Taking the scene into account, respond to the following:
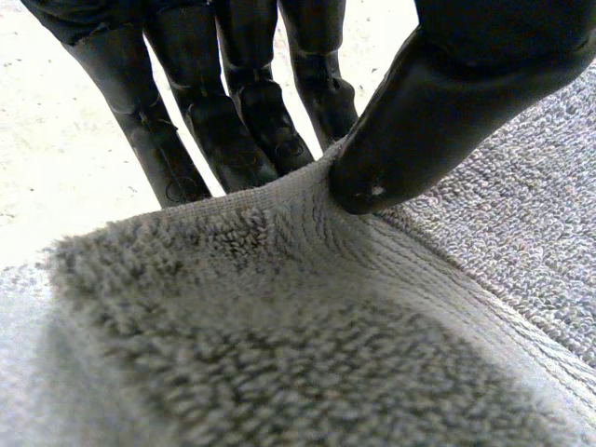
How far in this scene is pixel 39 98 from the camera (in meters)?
0.407

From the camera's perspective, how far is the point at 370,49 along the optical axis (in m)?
0.584

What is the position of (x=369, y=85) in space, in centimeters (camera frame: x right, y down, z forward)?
(11.4, -22.9, 58.9)

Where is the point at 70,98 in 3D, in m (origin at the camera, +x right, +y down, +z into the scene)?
(-0.265, -0.149, 0.420)

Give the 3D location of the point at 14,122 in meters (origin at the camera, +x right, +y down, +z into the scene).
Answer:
(-0.314, -0.115, 0.400)

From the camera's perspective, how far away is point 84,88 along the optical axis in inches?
16.72

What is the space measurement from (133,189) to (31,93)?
14.7cm

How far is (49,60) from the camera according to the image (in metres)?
0.409

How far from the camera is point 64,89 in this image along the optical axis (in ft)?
1.368

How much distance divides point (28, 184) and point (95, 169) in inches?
2.76

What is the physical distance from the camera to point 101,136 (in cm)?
43.5

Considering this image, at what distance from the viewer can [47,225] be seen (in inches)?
16.47

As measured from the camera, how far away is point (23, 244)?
0.410m

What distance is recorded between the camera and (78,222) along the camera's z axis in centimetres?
43.1
